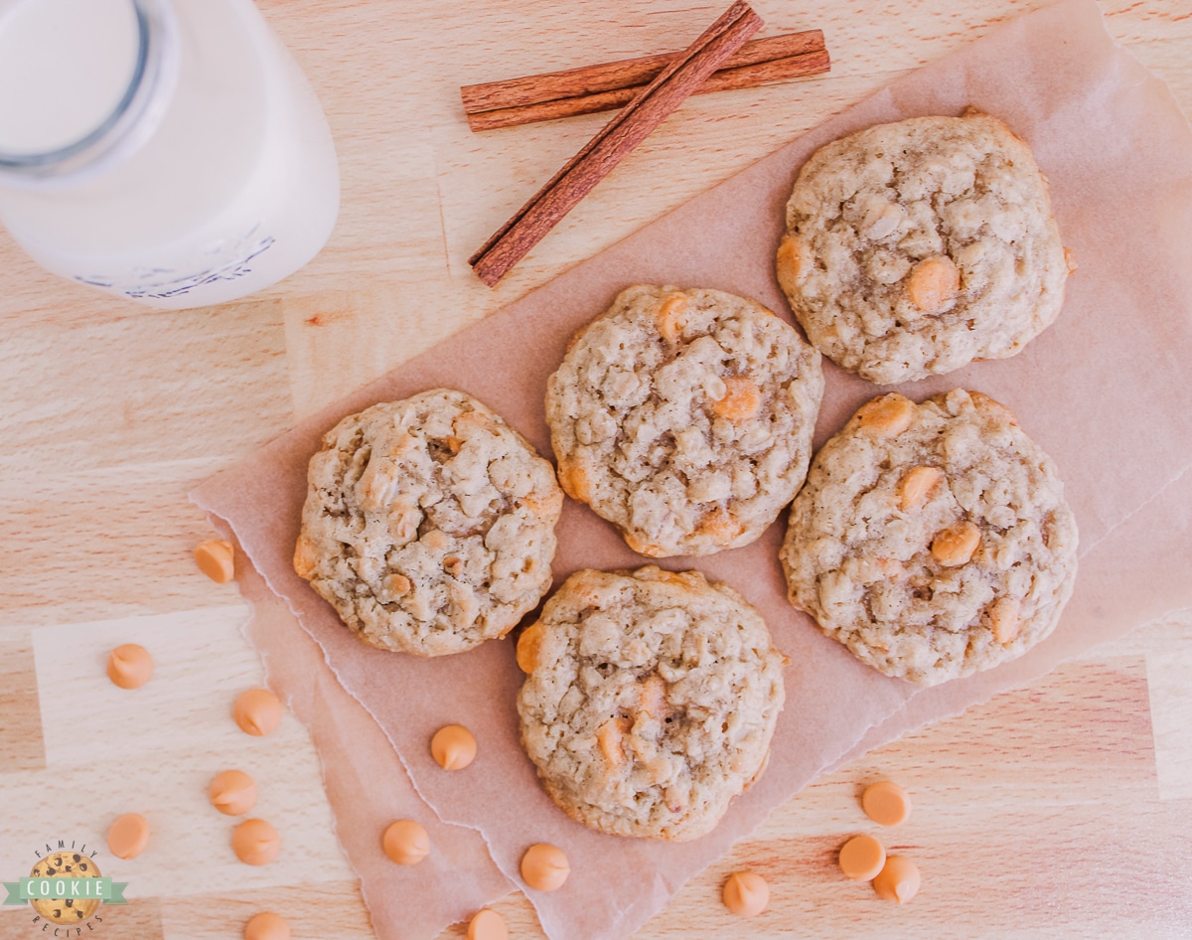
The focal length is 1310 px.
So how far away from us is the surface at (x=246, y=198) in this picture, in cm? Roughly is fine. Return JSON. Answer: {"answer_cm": 26}
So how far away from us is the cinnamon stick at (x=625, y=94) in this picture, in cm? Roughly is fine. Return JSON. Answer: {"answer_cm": 31}
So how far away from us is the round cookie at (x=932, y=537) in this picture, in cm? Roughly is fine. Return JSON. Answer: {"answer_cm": 30}
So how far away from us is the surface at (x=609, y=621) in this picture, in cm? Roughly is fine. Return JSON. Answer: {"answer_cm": 30}
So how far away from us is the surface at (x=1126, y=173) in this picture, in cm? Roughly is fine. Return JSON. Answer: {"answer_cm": 31}
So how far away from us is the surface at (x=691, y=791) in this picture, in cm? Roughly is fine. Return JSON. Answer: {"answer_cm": 30}
